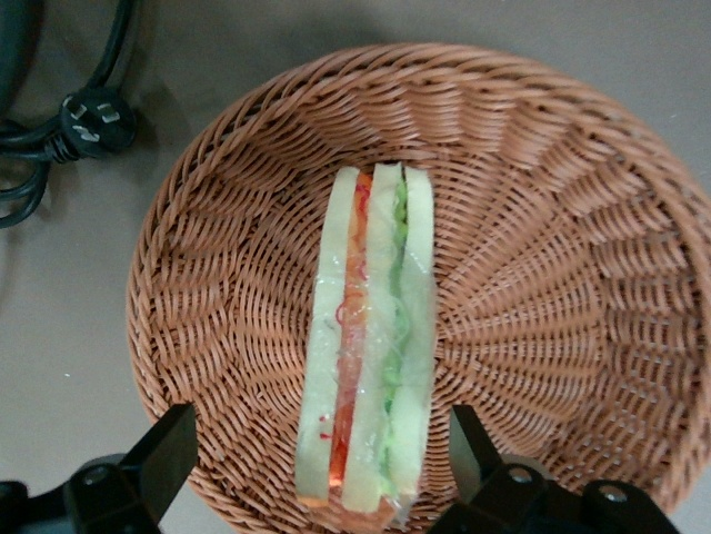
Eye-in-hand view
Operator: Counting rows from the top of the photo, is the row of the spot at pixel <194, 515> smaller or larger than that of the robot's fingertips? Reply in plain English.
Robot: The row number is larger for the spot at pixel <194, 515>.
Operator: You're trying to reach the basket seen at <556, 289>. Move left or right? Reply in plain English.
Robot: Relative to the end effector, the basket seen at <556, 289> falls on the right.
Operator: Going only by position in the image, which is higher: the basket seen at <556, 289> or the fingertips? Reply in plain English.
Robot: The basket seen at <556, 289> is higher in the image.
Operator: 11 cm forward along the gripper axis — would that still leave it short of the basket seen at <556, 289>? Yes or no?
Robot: no
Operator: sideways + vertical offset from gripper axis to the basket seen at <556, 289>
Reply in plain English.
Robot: To line the gripper up with the basket seen at <556, 289> in its own frame, it should move 11.8 cm to the right and 3.2 cm up.
